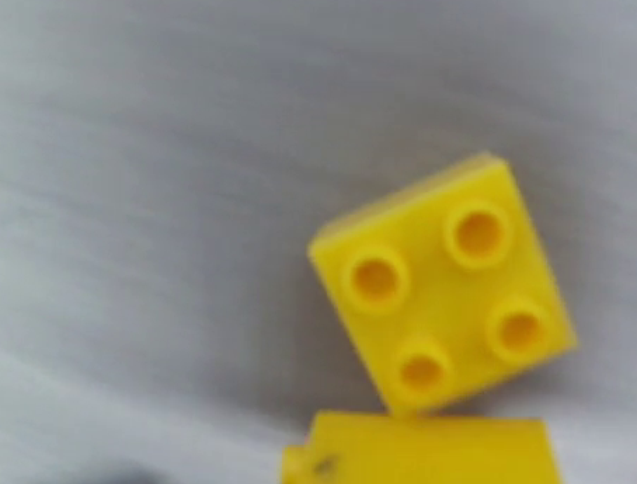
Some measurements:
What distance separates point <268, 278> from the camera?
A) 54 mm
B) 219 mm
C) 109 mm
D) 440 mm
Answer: C)
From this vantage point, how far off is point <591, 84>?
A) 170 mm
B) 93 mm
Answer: B)
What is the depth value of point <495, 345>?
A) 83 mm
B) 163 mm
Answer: A)
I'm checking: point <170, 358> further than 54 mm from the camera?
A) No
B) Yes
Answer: B)
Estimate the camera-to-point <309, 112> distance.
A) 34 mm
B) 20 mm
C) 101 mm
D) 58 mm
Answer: C)
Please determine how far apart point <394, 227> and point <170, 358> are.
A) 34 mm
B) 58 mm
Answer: B)
